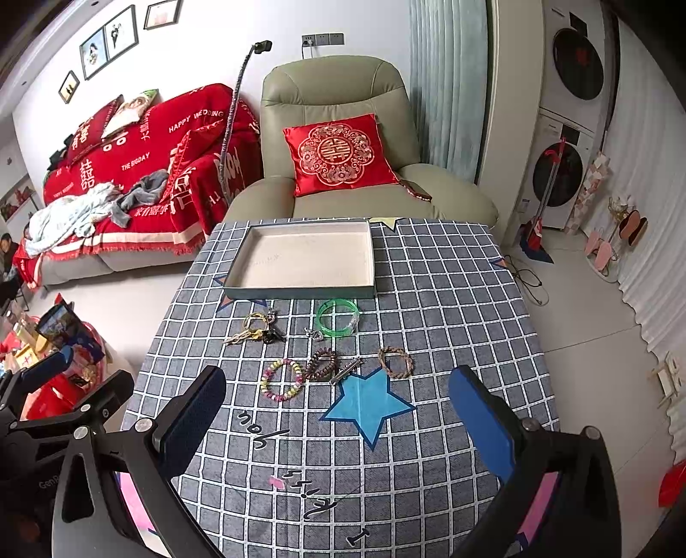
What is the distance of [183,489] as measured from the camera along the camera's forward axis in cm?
26.2

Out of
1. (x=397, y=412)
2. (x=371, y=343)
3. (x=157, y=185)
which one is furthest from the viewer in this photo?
(x=157, y=185)

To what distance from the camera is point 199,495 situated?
0.259 meters

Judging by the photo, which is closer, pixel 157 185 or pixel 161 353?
pixel 161 353

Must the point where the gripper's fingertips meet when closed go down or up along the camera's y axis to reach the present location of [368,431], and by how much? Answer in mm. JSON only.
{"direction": "down", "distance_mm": 154}

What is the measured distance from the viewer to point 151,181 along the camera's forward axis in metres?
1.110

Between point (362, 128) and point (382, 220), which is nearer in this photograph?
point (382, 220)

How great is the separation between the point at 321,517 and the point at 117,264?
170.8cm

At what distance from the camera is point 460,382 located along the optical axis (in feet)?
0.331

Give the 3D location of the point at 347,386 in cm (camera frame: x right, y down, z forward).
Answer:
(1.7, 13.9, 37.6)

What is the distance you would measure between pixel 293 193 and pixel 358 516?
3.476 feet

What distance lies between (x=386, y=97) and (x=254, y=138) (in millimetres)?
794

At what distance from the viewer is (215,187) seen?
94.9 cm

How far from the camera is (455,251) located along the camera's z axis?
0.556 metres

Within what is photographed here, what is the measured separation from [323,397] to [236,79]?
183.8 cm

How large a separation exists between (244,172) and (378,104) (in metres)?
0.797

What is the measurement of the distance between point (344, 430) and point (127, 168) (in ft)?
6.809

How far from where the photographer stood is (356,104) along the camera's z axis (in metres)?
1.033

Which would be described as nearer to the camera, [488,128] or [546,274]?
[488,128]

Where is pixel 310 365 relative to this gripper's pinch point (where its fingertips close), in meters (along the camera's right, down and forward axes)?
(-0.041, 0.074, 0.266)

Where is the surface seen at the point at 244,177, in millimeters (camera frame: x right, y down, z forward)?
(-504, -639, 1295)

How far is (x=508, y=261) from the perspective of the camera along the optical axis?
4.266 feet

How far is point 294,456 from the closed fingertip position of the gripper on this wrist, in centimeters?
26.5

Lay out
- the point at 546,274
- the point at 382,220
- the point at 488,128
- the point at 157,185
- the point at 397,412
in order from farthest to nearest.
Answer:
the point at 546,274, the point at 157,185, the point at 488,128, the point at 382,220, the point at 397,412

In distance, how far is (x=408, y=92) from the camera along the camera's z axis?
4.013ft

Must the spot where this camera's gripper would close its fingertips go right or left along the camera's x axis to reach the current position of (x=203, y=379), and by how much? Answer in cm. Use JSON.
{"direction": "left", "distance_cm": 5.7}

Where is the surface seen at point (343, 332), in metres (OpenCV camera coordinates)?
(0.013, 0.065, 0.433)
